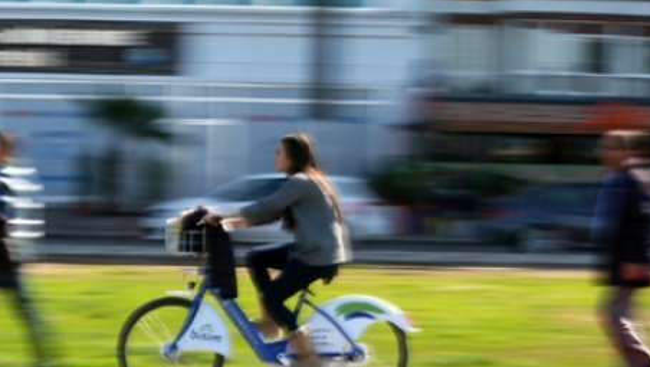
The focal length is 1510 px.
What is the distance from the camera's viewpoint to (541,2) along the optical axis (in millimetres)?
38519

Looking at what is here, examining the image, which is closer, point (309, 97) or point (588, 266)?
point (588, 266)

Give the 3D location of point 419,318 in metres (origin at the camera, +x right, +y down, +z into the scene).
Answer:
(0.84, 1.21, 13.47)

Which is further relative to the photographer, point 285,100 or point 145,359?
point 285,100

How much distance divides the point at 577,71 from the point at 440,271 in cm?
1910

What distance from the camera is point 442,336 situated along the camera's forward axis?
12.3 meters

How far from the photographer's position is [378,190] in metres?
30.5

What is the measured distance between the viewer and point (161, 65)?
37620mm

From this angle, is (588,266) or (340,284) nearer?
(340,284)

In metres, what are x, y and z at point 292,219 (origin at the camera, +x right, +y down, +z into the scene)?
(-0.18, 0.21, 8.61)

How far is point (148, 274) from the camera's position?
1865 centimetres

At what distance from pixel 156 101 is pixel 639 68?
12.3m

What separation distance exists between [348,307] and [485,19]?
101 feet

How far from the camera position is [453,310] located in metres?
14.3

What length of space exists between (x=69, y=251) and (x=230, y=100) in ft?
44.7

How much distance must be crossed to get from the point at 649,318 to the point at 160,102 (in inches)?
925

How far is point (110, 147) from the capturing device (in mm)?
33361

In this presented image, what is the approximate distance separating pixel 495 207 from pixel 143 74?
1376 centimetres

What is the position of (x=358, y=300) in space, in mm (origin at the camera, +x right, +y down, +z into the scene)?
(196, 677, 8772)

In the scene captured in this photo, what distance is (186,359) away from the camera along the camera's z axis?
8833mm

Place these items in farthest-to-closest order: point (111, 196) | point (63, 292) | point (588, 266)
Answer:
point (111, 196) > point (588, 266) > point (63, 292)

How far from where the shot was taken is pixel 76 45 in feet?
124

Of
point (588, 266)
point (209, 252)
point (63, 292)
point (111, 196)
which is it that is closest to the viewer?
point (209, 252)
